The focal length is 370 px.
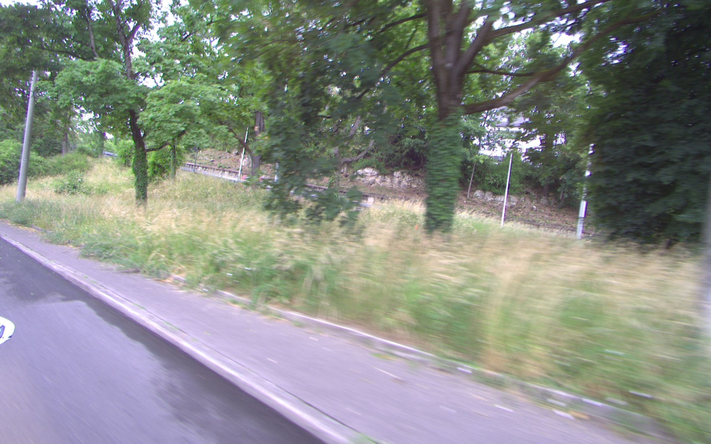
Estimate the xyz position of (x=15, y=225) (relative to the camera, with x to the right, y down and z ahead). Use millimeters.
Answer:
(-14268, -260, 15277)

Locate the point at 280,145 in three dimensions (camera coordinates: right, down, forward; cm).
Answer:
(-197, -211, 932)

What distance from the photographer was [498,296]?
12.3 ft

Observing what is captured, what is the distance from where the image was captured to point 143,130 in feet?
52.8

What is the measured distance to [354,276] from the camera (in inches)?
220

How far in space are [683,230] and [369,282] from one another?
32.6 ft

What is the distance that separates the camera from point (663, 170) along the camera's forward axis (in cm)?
1041

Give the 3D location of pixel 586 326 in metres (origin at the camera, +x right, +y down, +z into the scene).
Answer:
(2.45, 0.98, 3.92)

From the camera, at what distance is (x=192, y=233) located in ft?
28.9

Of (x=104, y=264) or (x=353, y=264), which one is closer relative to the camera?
(x=353, y=264)

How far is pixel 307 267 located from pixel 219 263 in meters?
1.95

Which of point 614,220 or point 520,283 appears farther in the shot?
point 614,220

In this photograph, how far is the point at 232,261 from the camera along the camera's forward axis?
6583mm

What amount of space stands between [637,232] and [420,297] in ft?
36.7

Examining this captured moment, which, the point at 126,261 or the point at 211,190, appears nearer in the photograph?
the point at 126,261

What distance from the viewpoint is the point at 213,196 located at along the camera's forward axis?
90.9 ft

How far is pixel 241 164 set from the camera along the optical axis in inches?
1899

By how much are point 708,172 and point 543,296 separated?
11741 millimetres

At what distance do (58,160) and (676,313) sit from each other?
142ft

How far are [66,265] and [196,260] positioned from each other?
2.88m

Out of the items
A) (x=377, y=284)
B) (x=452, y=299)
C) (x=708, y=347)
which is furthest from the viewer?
(x=377, y=284)

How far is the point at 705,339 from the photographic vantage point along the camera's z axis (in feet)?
10.4

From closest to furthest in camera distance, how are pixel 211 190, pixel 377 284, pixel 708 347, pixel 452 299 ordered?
pixel 708 347 < pixel 452 299 < pixel 377 284 < pixel 211 190
